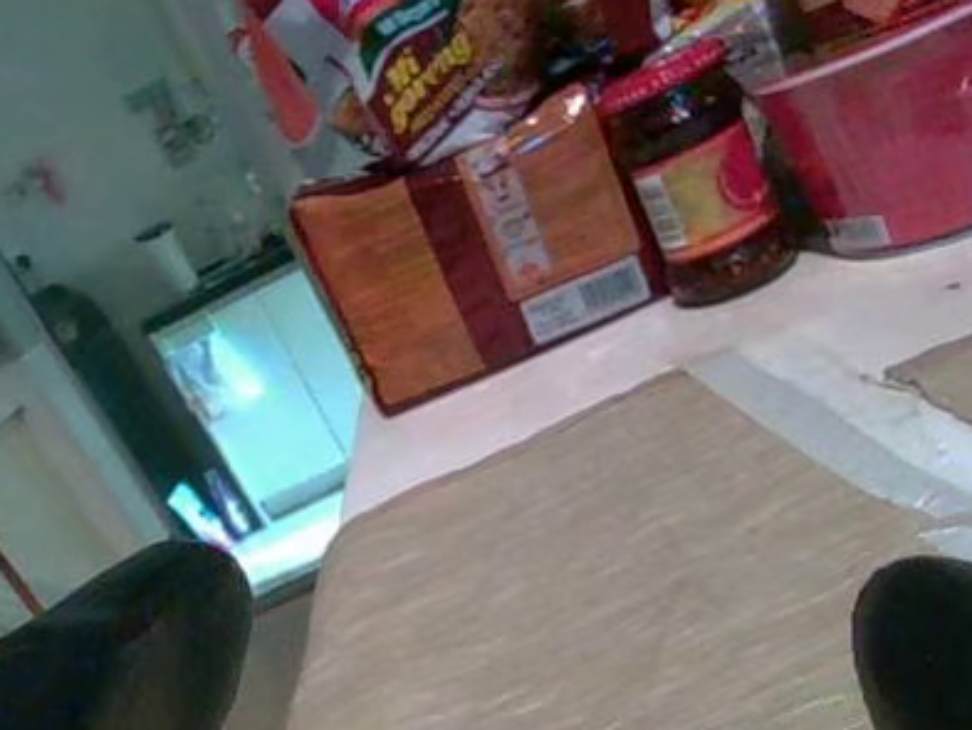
[request] Say someone nudges the red tub at pixel (943, 127) straight toward the middle of the picture. Would it slide left or right?
[reply] Left.
[request] A card covers exactly one half of the image, right or left. Which half must it be if the dark jar is showing?
[reply] Left.
[request] Would lifting the dark jar straight up in the picture leave it on the right side of the image?
[reply] Yes.
